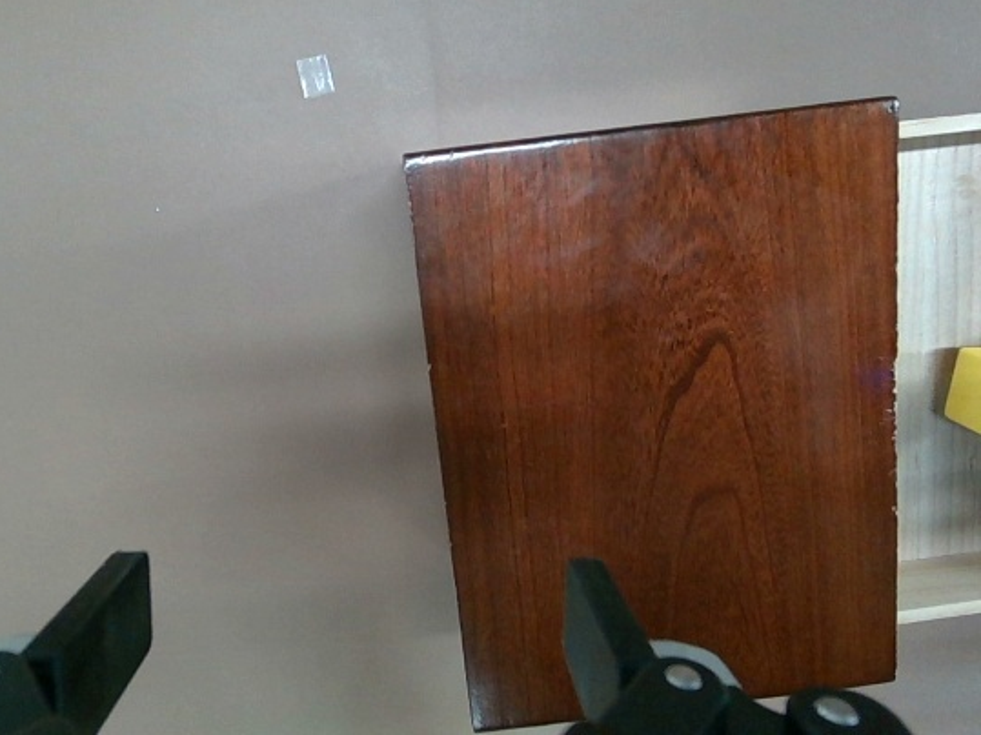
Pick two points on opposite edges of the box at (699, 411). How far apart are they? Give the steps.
Real size ≈ 25.3 cm
Endpoints: (439, 442), (895, 389)
Size in the image = √((895 − 439)² + (442 − 389)²) = 459 px
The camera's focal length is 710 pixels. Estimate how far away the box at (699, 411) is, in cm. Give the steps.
Distance = focal length × real size / size in the image = 710 × 25.3 / 459 = 39.1 cm
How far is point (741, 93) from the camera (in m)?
0.562
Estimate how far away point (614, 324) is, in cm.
37.6
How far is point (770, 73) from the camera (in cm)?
56.0
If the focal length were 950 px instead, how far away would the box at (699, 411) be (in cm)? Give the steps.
Distance = focal length × real size / size in the image = 950 × 25.3 / 459 = 52.4 cm
